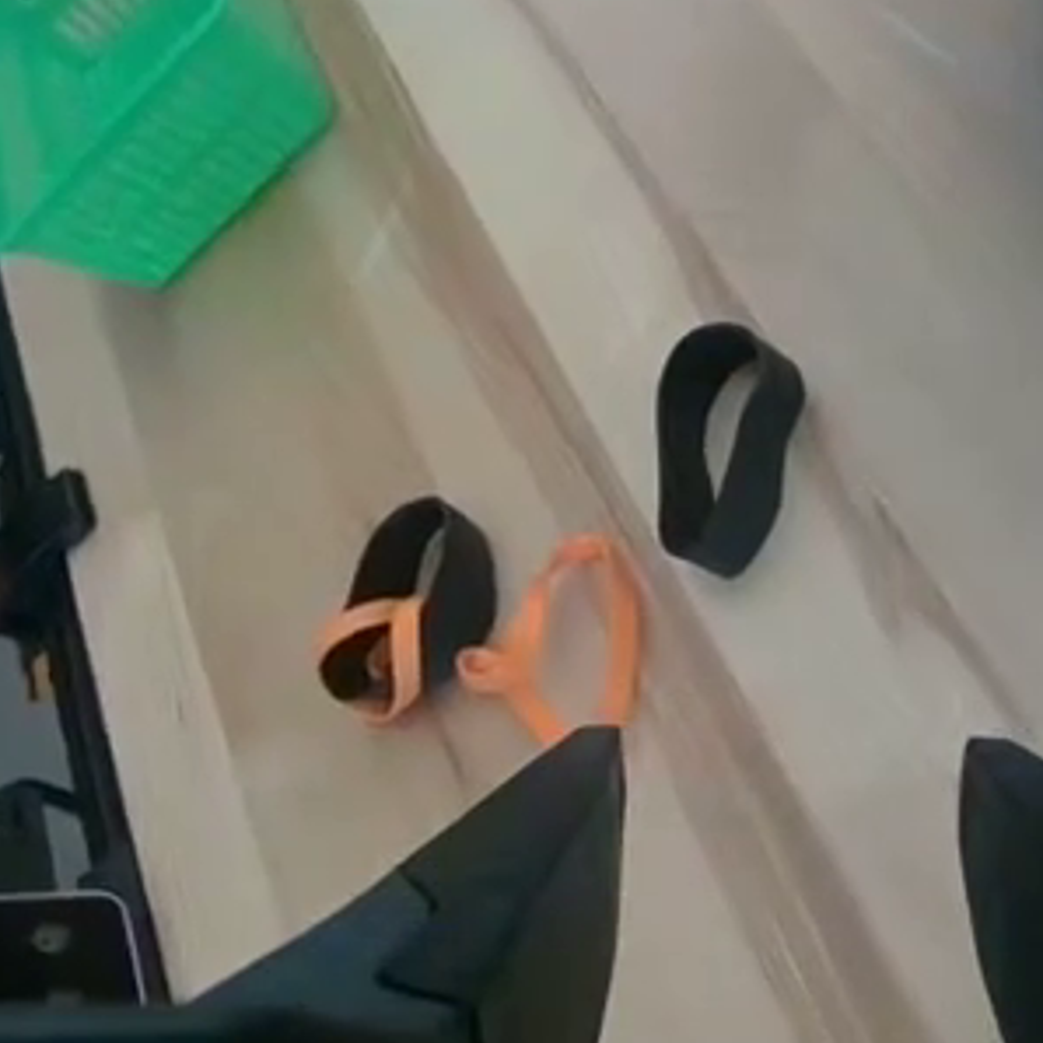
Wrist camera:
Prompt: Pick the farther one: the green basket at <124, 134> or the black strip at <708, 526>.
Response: The green basket

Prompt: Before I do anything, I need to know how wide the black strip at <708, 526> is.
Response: 2.8 cm

